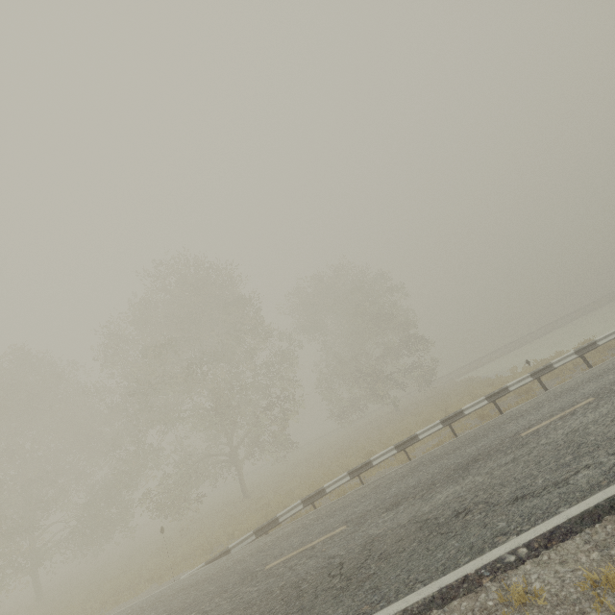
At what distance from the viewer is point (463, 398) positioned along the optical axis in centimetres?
1881

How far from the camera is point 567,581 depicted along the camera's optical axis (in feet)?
12.0

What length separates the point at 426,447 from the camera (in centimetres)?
1297

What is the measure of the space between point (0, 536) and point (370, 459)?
69.3ft

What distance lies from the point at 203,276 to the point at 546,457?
2090 cm

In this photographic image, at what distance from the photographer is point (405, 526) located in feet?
20.9

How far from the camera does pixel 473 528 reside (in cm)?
525

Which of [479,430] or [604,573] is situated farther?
[479,430]

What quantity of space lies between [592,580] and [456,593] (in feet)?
5.30

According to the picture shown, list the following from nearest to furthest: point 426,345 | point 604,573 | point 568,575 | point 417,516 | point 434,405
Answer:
point 604,573 < point 568,575 < point 417,516 < point 434,405 < point 426,345

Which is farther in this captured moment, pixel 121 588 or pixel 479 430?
pixel 121 588

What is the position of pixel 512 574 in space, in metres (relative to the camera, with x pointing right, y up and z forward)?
(2.75, -3.57, 4.12)

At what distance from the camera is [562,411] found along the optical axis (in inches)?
329

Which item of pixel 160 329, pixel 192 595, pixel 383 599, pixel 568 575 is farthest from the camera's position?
pixel 160 329

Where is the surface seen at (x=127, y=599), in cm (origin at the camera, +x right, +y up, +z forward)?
(-713, -1154, 1216)

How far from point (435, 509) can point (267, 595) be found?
3.88 m

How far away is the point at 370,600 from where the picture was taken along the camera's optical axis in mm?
4754

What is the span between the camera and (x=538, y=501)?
16.8ft

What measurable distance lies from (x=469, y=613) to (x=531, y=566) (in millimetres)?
1058

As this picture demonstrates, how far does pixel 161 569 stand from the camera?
13.0m

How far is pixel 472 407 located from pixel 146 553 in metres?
22.1

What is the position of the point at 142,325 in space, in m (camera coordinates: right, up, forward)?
(-11.64, -1.26, 21.72)

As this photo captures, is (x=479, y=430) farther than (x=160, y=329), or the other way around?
(x=160, y=329)
